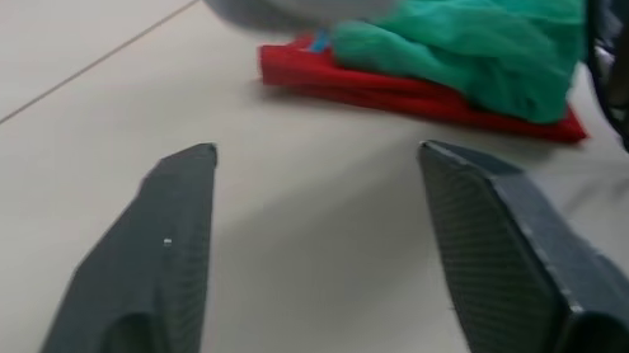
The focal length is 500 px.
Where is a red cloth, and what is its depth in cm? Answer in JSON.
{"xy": [311, 74], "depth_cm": 35.6}
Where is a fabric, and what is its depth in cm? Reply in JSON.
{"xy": [496, 34], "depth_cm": 33.1}
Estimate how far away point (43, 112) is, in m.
0.323
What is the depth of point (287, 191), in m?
0.268
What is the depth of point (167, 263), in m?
0.060
